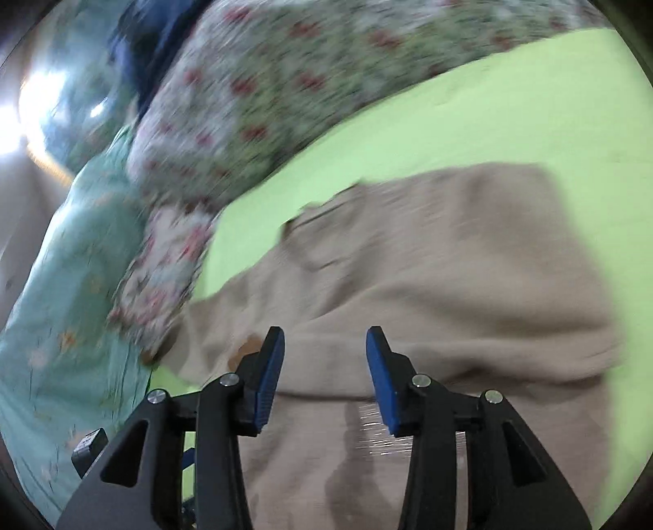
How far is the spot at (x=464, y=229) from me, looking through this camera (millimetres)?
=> 180 millimetres
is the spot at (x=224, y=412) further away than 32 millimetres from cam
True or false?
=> True
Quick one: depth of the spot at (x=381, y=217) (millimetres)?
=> 246 millimetres
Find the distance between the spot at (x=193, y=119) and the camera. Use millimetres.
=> 384 millimetres
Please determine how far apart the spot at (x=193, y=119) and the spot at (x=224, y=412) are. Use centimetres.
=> 52.3 centimetres
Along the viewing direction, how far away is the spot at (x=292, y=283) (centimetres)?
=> 30.2 centimetres
